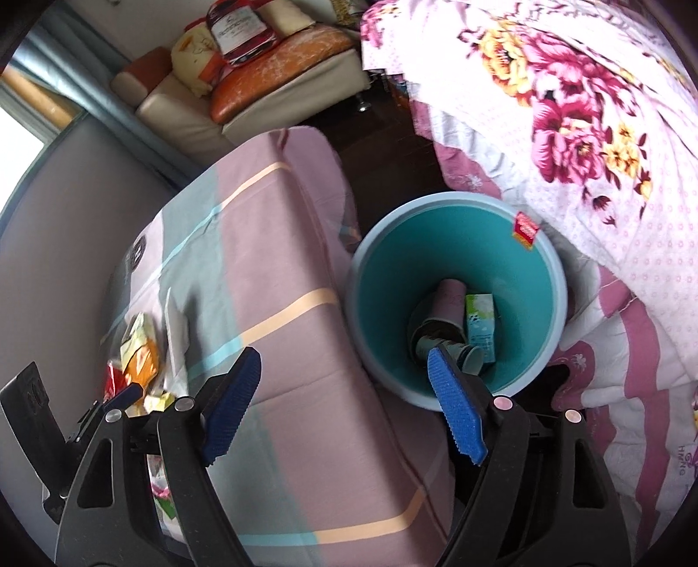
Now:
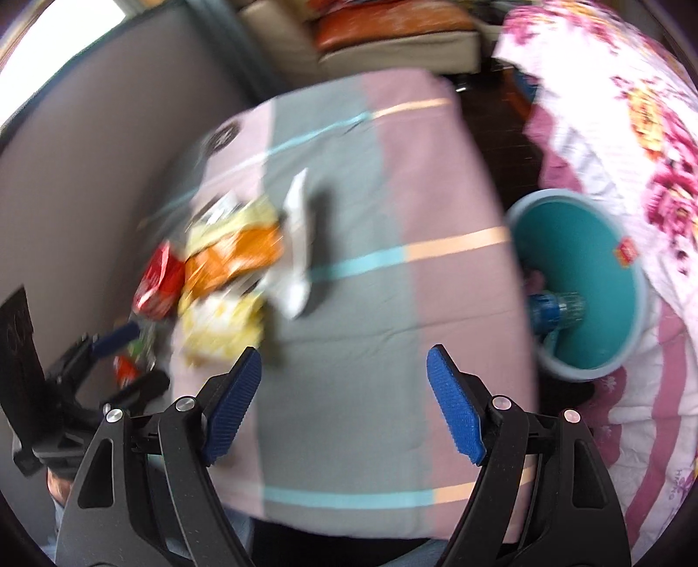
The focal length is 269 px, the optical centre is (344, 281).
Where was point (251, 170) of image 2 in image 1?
[153, 285]
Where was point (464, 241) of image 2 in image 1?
[282, 316]
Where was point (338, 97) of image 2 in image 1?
[201, 193]
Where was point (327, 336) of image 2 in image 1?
hidden
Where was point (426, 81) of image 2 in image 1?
[268, 145]
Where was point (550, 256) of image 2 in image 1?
[453, 262]
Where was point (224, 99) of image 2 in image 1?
[151, 196]
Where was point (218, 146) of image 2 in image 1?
[136, 261]
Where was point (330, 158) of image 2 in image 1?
[194, 263]
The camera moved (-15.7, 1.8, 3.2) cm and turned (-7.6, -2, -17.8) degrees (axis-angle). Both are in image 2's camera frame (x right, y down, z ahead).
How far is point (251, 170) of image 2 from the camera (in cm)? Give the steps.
Match in image 1: (153, 285)
Lens distortion: too large to triangulate
Depth by eye: about 34.1 cm
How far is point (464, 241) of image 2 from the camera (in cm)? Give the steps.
Match in image 1: (282, 316)
Lens distortion: too large to triangulate
Depth by eye: about 21.8 cm
